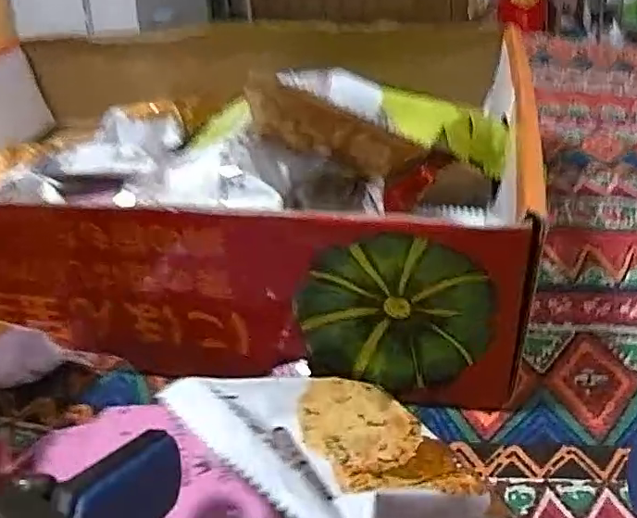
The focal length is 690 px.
Operator: Can you tell me whether the white cookie packet at pixel <350, 450> or pixel <98, 97> is closer to the camera?
Robot: white cookie packet at pixel <350, 450>
Operator: I'd like the distance from the camera to pixel <590, 389>. Give it in inches. Digits only.
Robot: 8.6
Operator: Check whether the distance from the camera to the pink packet at pixel <220, 515> exceeds 4 in.
Robot: yes
Operator: Roughly how far is the white cookie packet at pixel <350, 450> from the pink packet at pixel <220, 515> in the actual scene in inches? Digits only.
Robot: 1.4
Operator: closer one? pixel <521, 442> / pixel <136, 77>
Robot: pixel <521, 442>
Operator: distance from camera to pixel <314, 331> in inches? Digits only.
Robot: 8.2
Operator: Depth reading at pixel <613, 21> in inches? Digits only.
Robot: 69.9
